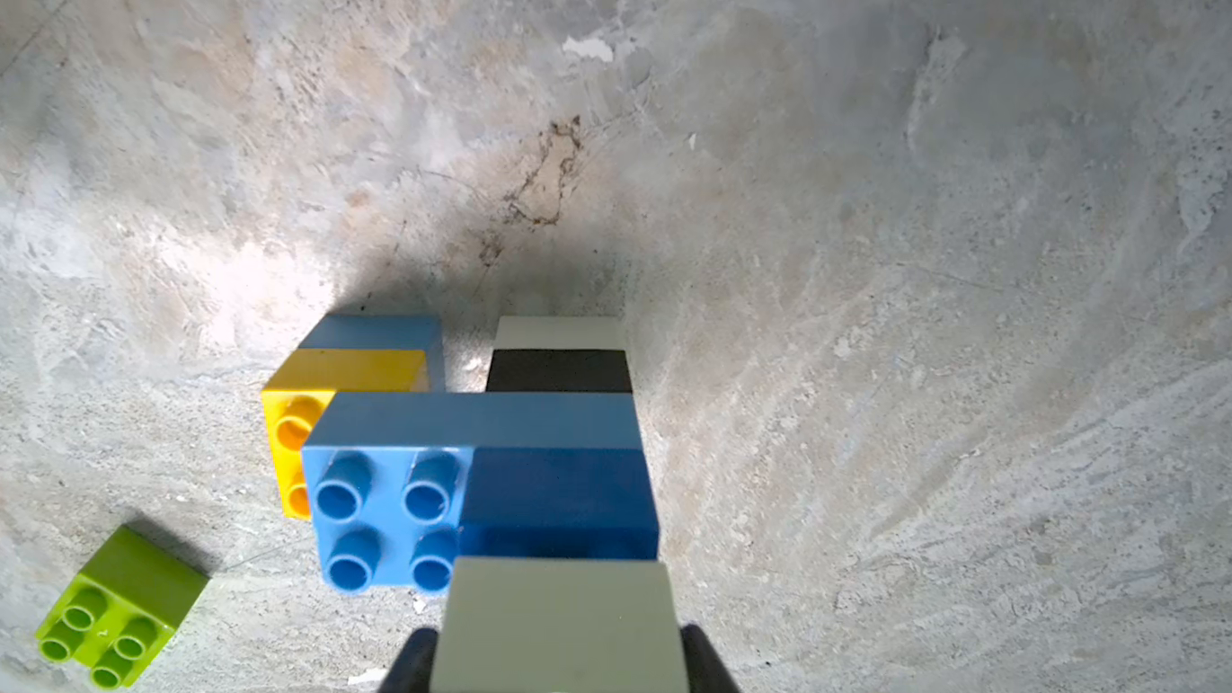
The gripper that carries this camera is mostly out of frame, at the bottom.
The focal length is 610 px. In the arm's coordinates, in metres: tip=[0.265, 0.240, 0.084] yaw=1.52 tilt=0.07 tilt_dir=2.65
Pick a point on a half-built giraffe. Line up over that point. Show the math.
Half-built giraffe: pixel (470, 469)
Spot straight below the gripper: (550, 657)
Error right in the picture ≈ -0.014 m
Error up in the picture ≈ 0.020 m
Picture right, in the arm's axes = (cos(yaw), sin(yaw)) = (cos(1.52), sin(1.52)) = (0.051, 0.999)
Picture up, in the arm's axes = (-sin(yaw), cos(yaw)) = (-0.999, 0.051)
Move = error right * picture right + error up * picture up = -0.014 * (0.051, 0.999) + 0.020 * (-0.999, 0.051) = (-0.021, -0.013) m
Target = tip + move = (0.265, 0.240) + (-0.021, -0.013) = (0.244, 0.227) m
Distance to move = sqrt((-0.021)^2 + (-0.013)^2) = 0.025 m
Already lined up (within 0.02 m)? 0.025 >= 0.02, so no
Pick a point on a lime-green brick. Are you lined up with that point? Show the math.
Lime-green brick: pixel (120, 611)
Spot straight below the gripper: (550, 657)
Error right in the picture ≈ -0.128 m
Error up in the picture ≈ -0.067 m, after correcting for the viewing angle (in raw pixels, the point is above the landing spot)
Picture right, in the arm's axes = (cos(yaw), sin(yaw)) = (cos(1.52), sin(1.52)) = (0.051, 0.999)
Picture up, in the arm's axes = (-sin(yaw), cos(yaw)) = (-0.999, 0.051)
Move = error right * picture right + error up * picture up = -0.128 * (0.051, 0.999) + (-0.067) * (-0.999, 0.051) = (0.060, -0.131) m
Target = tip + move = (0.265, 0.240) + (0.060, -0.131) = (0.325, 0.109) m
Distance to move = sqrt(0.060^2 + (-0.131)^2) = 0.144 m
Lined up (within 0.02 m)? 0.144 >= 0.02, so no
